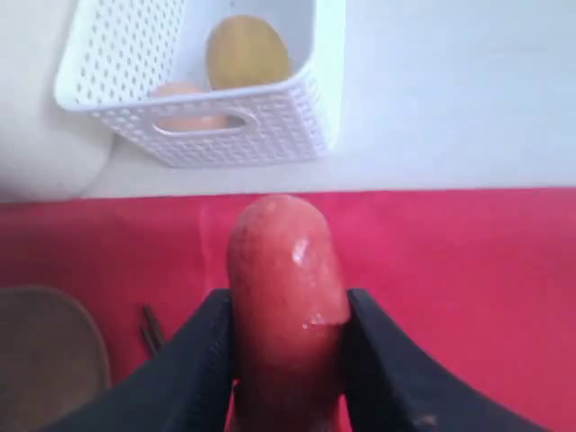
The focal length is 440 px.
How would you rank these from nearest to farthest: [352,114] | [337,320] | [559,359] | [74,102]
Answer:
[337,320], [559,359], [74,102], [352,114]

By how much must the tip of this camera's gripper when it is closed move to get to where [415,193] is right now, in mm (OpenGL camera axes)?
(70, 34, -119)

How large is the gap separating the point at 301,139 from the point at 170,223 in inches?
4.00

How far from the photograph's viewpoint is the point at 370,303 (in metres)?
0.102

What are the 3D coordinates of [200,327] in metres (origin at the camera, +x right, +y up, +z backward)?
(-0.017, -0.026, -0.090)

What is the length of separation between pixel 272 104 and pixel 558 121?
0.160 meters

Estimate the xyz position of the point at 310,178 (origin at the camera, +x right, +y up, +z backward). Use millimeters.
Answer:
(15, 13, -276)

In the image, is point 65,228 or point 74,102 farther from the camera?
point 65,228

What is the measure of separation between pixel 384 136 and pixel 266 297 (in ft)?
0.658

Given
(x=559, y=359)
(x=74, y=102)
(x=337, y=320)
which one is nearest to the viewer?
(x=337, y=320)

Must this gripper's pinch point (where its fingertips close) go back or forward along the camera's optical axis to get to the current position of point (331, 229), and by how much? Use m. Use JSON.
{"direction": "forward", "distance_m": 0.127}

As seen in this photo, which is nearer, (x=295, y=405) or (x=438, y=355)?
(x=295, y=405)

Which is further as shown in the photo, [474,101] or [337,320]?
[474,101]

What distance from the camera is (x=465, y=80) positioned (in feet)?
0.884

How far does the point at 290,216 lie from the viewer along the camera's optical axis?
9.7 centimetres

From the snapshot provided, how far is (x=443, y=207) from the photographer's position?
9.19 inches

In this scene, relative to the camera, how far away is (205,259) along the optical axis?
26.8cm

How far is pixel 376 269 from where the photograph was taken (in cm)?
23.5

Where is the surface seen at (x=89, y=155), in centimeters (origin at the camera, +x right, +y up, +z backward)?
(-13.4, 3.0, -30.6)

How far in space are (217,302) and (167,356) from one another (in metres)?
0.025

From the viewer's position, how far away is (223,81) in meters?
0.268

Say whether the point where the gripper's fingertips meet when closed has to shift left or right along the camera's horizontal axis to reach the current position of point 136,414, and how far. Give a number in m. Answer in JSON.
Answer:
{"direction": "left", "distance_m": 0.020}

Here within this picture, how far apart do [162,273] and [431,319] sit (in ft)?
0.522

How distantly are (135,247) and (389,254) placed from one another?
0.160 m

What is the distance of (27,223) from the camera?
318mm

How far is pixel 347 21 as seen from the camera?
309 millimetres

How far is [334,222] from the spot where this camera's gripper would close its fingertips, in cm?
13.2
